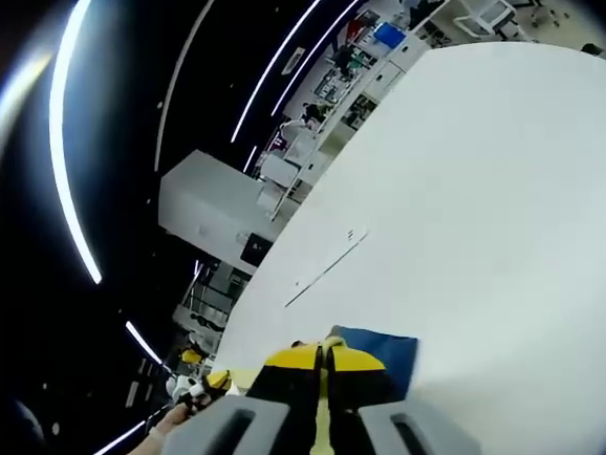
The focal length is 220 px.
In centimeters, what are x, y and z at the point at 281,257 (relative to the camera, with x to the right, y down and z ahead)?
(-8.7, 12.0, 88.2)

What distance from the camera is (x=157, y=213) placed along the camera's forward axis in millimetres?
3164

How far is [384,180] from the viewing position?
0.369 meters

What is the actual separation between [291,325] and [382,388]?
38.3 centimetres

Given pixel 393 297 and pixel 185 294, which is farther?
pixel 185 294

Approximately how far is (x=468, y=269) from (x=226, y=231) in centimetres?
304.0

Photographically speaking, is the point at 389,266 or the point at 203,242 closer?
the point at 389,266

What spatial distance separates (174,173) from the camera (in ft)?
9.249

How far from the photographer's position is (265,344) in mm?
502

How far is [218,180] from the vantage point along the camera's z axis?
313.1 cm

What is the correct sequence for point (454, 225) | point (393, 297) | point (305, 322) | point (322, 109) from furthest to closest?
point (322, 109), point (305, 322), point (393, 297), point (454, 225)

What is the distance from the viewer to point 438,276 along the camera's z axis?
0.537ft

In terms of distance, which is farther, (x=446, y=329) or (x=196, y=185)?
(x=196, y=185)

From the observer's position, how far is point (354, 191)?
48.3 cm

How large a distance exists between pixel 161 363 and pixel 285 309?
6518mm

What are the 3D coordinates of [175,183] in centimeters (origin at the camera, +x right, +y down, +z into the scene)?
(-180.6, -63.4, 271.5)

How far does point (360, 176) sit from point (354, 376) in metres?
0.482

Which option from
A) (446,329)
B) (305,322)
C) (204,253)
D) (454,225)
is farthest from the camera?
(204,253)

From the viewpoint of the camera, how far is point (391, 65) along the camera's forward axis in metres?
1.445

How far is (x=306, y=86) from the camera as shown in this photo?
17.052 ft

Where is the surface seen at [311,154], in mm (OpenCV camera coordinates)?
(83, -740, 2155)

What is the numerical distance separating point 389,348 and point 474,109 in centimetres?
31.6

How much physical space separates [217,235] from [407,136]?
3.026m
